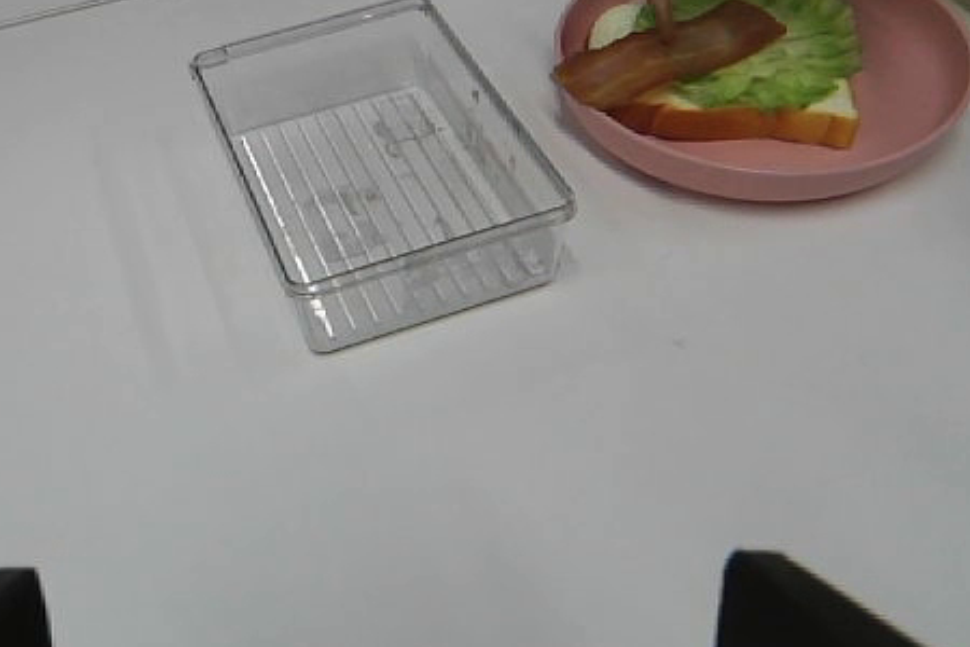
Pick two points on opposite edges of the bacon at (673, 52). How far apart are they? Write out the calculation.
True size ≈ 11.5 cm
Opposite edges: (567, 90), (773, 18)
Apparent size = √((773 - 567)² + (90 - 18)²) = 218 px
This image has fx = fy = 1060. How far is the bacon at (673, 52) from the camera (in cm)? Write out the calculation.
Depth = focal length · true size / apparent size = 1060 · 11.5 / 218 = 55.9 cm
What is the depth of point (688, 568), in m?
0.393
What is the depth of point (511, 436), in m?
0.439
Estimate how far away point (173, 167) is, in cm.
57.1
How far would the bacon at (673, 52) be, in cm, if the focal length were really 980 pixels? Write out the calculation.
Depth = focal length · true size / apparent size = 980 · 11.5 / 218 = 51.7 cm
